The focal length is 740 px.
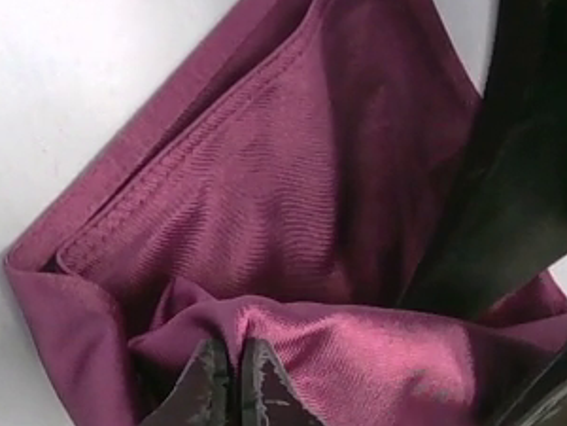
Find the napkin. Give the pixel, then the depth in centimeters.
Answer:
(282,171), 21.0 centimeters

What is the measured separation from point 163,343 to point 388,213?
10.9 cm

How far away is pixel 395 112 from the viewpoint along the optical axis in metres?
0.246

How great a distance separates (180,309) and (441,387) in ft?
0.234

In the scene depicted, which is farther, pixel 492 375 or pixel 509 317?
pixel 509 317

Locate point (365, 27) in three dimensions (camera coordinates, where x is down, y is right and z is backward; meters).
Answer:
(-0.058, 0.025, -0.236)

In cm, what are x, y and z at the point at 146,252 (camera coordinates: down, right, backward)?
(1.0, -3.4, -17.6)

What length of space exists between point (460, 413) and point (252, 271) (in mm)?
68

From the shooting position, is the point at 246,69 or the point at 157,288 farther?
the point at 246,69

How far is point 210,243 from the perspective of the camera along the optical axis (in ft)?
0.624

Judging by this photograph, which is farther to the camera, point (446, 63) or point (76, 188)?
point (446, 63)

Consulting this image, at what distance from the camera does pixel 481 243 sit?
0.706 ft

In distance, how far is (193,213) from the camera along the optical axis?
0.614 ft

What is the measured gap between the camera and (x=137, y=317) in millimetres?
171

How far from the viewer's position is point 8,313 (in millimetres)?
152

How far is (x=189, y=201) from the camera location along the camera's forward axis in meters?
0.187

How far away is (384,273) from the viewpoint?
23.9 cm

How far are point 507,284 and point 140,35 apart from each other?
13.4 centimetres
